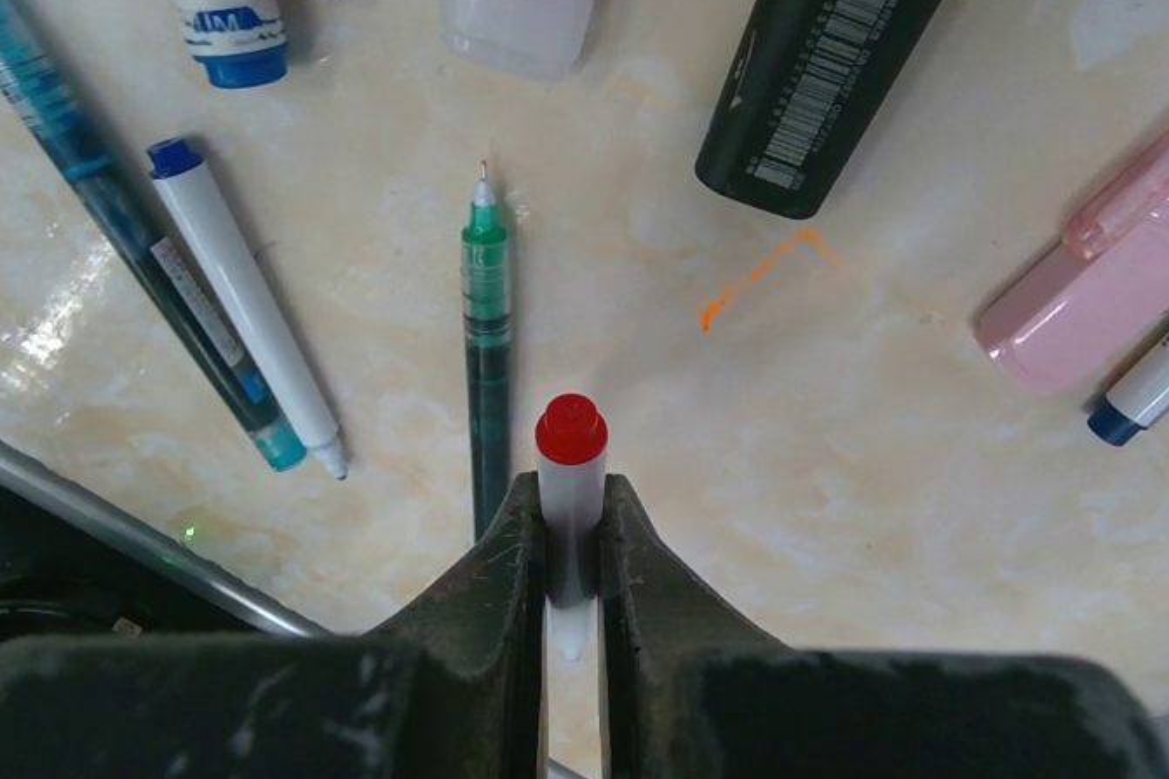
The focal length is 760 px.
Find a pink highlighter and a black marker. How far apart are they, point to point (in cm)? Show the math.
Pink highlighter: pixel (1150, 255), depth ≈ 13.2 cm
Black marker: pixel (817, 65), depth ≈ 11.5 cm
Difference in the image plane ≈ 6.9 cm
Depth difference = 13.2 − 11.5 = 1.7 cm
Distance = √(difference in the image plane² + depth difference²) = √(6.9² + 1.7²) = 7.1 cm
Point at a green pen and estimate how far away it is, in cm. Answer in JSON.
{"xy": [483, 311], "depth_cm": 15.2}
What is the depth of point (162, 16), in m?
0.130
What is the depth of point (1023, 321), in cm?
14.4
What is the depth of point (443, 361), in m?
0.170
